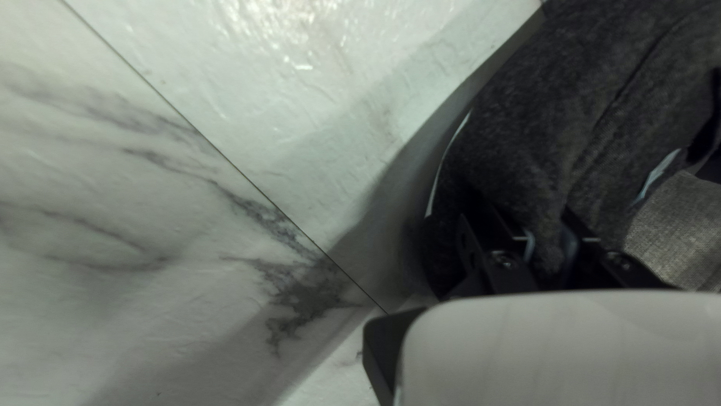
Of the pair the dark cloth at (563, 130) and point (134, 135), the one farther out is the dark cloth at (563, 130).
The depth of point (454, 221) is 16 centimetres.
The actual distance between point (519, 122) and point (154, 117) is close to 12 centimetres.
